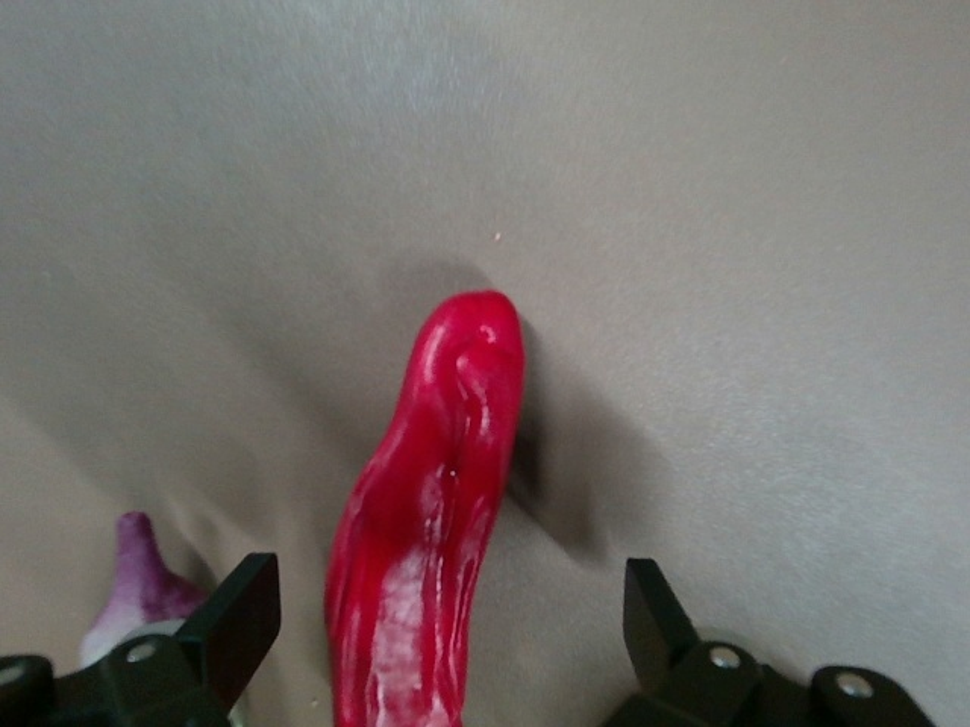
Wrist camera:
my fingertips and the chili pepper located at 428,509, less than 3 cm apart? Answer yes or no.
no

